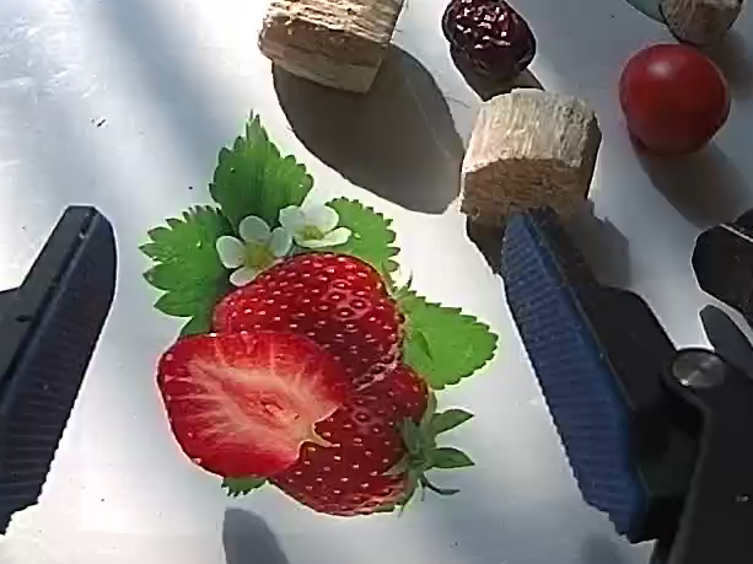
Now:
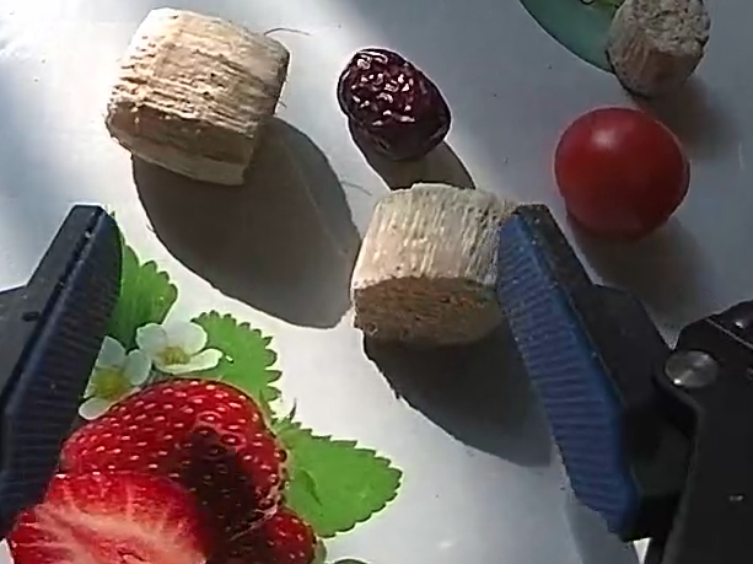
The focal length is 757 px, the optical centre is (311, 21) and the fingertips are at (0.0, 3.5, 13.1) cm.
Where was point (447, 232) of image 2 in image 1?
[542, 124]
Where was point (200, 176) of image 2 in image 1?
[336, 83]
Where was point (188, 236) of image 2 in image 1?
[322, 134]
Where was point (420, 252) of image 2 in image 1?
[521, 139]
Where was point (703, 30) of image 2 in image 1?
out of view
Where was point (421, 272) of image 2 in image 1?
[522, 154]
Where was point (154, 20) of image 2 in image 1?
out of view
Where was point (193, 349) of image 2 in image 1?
[327, 227]
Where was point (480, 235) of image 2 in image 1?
[568, 128]
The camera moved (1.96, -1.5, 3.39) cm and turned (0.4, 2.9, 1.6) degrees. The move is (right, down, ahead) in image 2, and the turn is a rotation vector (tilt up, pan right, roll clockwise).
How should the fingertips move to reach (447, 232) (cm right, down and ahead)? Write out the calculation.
In image 1: (542, 124)
Lens distortion: small
With the camera's turn undone = (542, 124) rotated by (-0.4, -2.9, -1.6) degrees = (504, 122)
Disparity in y = 122 - 232 = -110 px
Pixels from centre = 122 - 21 = 101 px
Depth = (focal length * move down - pixels from centre * move ahead) / disparity = (757 * (-1.5) - 101 * 3.39) / (-110) = (-1135.5 - 342.39) / (-110) = -1477.89 / (-110) = 13.4 cm
Right of the camera ~ 2.5 cm
Down from the camera ~ 3.9 cm
Offset = (right, down, depth) - fingertips = (2.5, 3.9, 13.4) - (0.0, 3.5, 13.1) = (2.5, 0.4, 0.3) cm
If I closed now, would that point be between the fingertips? maybe
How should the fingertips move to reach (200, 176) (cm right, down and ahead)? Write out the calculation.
In image 1: (336, 83)
Lens distortion: small
With the camera's turn undone = (336, 83) rotated by (-0.4, -2.9, -1.6) degrees = (299, 88)
Disparity in x = 299 - 200 = 99 px
Pixels from centre = 299 - 311 = -12 px
Depth = (focal length * move right - pixels from centre * move ahead) / disparity = (757 * 1.96 - (-12) * 3.39) / 99 = (1483.72 - (-40.68)) / 99 = 1524.4 / 99 = 15.4 cm
Right of the camera = (x - centre x) * depth / focal length = (200 - 311) * 15.4 / 757 = -2.3 cm
Down from the camera = (y - centre y) * depth / focal length = (176 - 21) * 15.4 / 757 = 3.2 cm
Offset = (right, down, depth) - fingertips = (-2.3, 3.2, 15.4) - (0.0, 3.5, 13.1) = (-2.3, -0.3, 2.3) cm
If I closed now, would that point be between the fingertips? no
